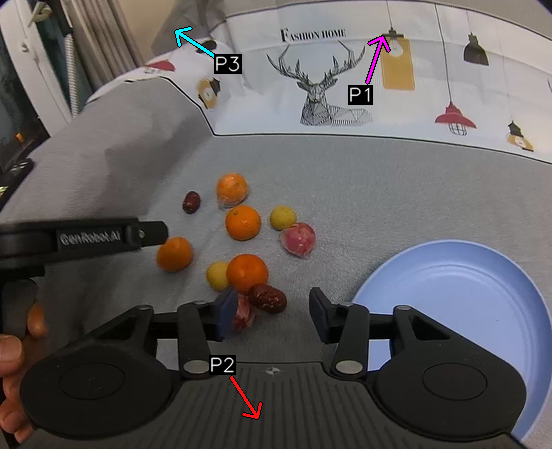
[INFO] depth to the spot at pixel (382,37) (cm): 34.1
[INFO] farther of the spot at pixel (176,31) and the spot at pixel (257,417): spot at pixel (176,31)
